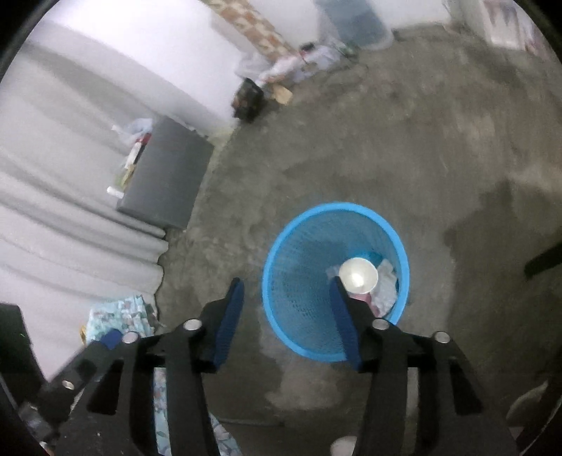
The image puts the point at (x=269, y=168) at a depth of 77 centimetres.
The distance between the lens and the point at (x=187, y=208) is 105 centimetres.
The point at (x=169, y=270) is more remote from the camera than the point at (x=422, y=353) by 96 centimetres.
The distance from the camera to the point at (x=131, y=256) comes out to 97 centimetres.
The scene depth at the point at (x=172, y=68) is 74 centimetres.
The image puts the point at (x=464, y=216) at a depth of 35 centimetres.
